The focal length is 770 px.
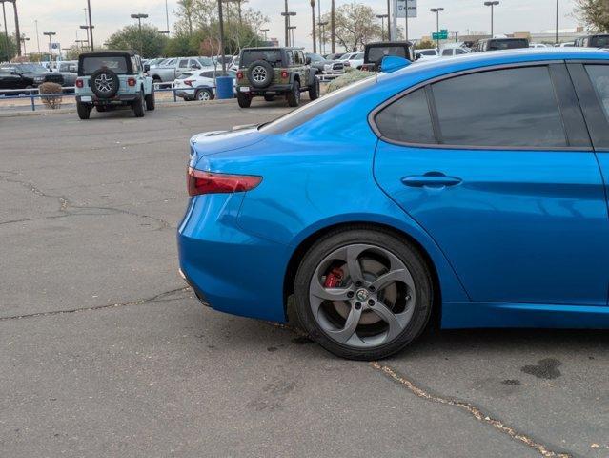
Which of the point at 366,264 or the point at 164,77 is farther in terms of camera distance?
the point at 164,77

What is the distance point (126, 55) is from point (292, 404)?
63.1ft

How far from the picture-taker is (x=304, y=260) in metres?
4.11

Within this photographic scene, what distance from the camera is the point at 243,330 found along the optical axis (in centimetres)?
476

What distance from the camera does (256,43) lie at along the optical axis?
74.9 m

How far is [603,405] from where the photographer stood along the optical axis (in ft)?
11.8

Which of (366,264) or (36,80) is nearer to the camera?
(366,264)

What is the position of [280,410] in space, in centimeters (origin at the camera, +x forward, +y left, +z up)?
(364, 11, -85)

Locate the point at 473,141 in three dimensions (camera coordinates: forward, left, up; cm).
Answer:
(406, -88, 46)

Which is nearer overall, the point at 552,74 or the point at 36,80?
the point at 552,74

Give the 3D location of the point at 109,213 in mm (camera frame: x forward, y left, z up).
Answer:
(8523, 2151, 173)

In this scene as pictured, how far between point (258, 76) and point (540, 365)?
1972 centimetres

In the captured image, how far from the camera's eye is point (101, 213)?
8.54 m

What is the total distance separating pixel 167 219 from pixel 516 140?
188 inches

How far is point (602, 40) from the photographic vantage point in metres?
27.6

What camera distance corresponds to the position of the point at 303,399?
12.3 ft

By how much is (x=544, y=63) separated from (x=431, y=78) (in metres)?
0.60

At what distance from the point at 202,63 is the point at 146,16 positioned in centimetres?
2121

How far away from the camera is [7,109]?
90.3 feet

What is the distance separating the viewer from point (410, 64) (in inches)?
186

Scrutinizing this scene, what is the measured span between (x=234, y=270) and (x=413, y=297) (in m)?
0.96
